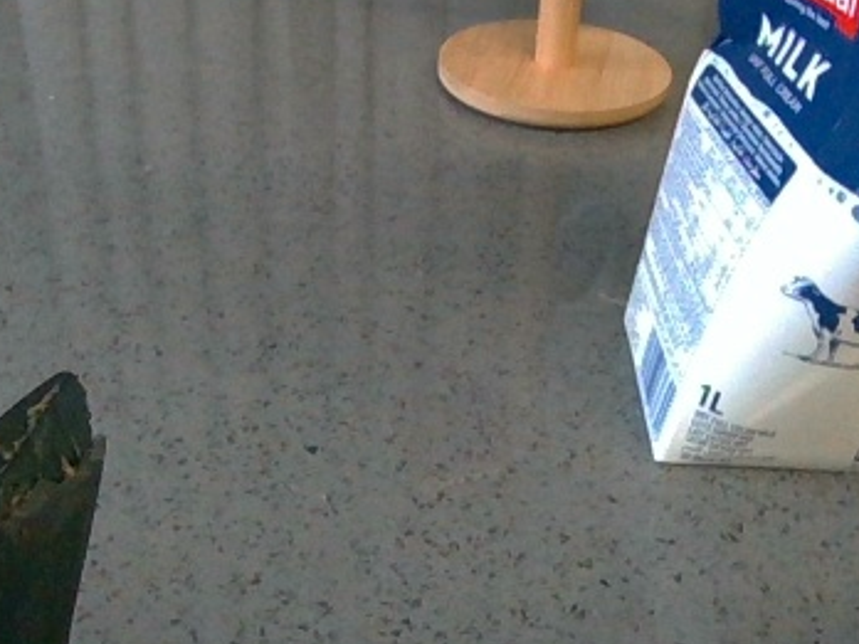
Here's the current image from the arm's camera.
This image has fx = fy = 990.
Operator: From the wrist camera's view, on which side of the gripper, right or left, could another object sit while sharing the wooden mug tree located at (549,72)'s side? Format: JSON
Robot: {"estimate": "right"}
Operator: To keep clear of the wooden mug tree, should the operator jog the gripper to the left or right, as seen in the camera image? Format: JSON
Robot: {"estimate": "left"}
